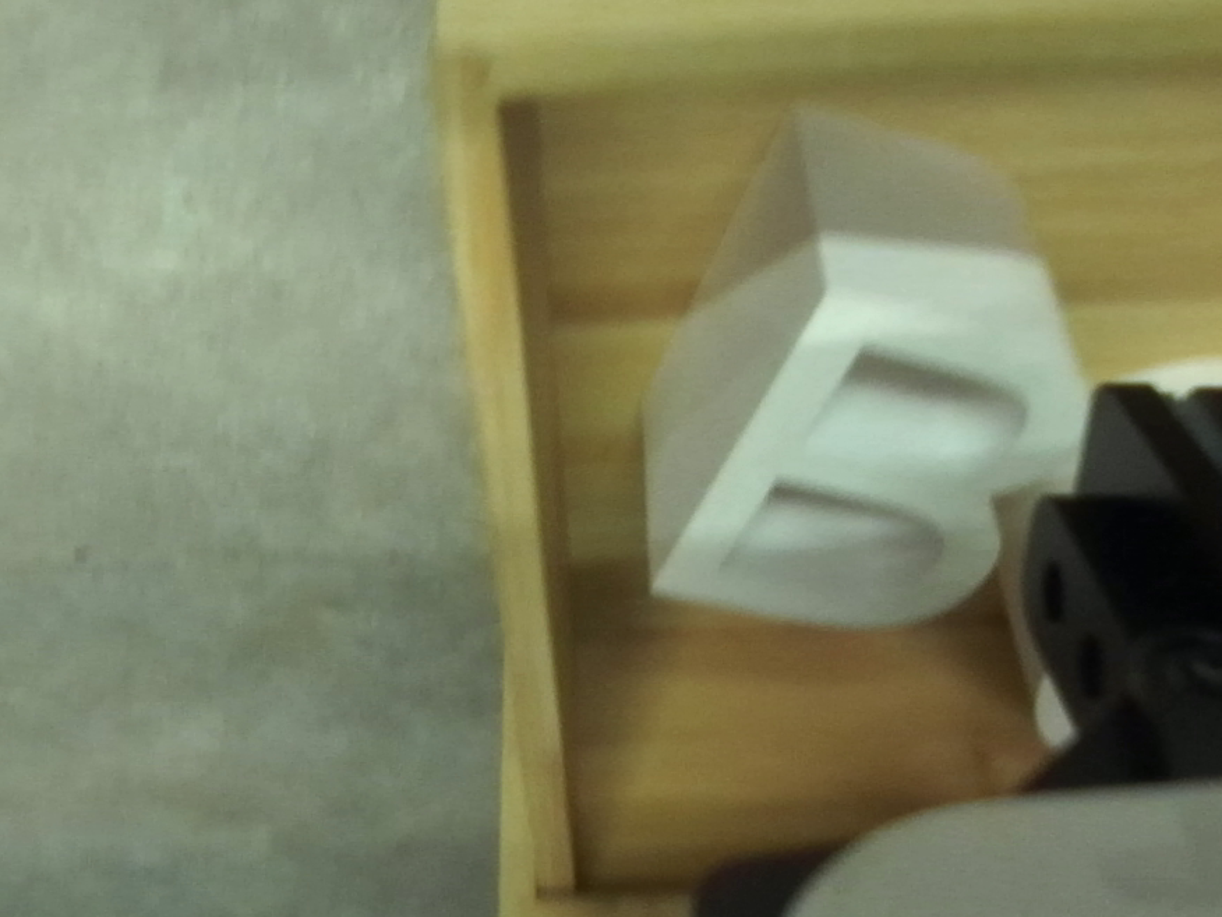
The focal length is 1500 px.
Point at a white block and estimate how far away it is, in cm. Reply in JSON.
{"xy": [892, 281], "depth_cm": 19.1}
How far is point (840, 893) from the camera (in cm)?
7.9
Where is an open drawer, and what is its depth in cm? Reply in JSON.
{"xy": [509, 519], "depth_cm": 18.0}
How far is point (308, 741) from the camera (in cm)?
37.4
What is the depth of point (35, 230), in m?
0.242
